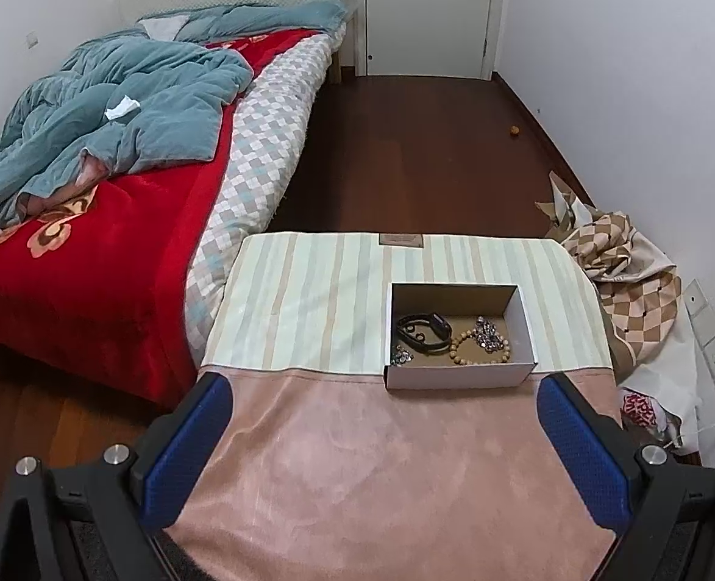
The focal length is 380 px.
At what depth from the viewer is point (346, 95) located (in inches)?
77.50

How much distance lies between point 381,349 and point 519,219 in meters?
1.029

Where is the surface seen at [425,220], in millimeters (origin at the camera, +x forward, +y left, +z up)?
(1283, -239, 244)

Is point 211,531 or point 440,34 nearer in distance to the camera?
point 211,531

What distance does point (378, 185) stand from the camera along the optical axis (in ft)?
4.634

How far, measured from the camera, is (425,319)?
19.62 inches

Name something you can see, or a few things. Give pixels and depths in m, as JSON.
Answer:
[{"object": "cardboard box", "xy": [458, 374], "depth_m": 0.414}, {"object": "striped cloth", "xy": [313, 303], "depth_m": 0.538}]

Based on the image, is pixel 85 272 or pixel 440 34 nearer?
pixel 85 272

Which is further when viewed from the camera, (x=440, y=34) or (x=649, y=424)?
(x=440, y=34)

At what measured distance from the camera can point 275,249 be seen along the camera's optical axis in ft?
1.988

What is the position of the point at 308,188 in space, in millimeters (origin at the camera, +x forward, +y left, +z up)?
(1415, 196, 397)

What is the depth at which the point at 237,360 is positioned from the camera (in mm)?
483

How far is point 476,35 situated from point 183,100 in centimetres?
200.0

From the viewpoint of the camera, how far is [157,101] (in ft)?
2.378

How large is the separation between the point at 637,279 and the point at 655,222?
10.44 inches

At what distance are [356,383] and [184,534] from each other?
29.2 centimetres

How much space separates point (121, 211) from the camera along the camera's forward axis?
0.604m

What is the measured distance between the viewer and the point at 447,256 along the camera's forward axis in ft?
1.913
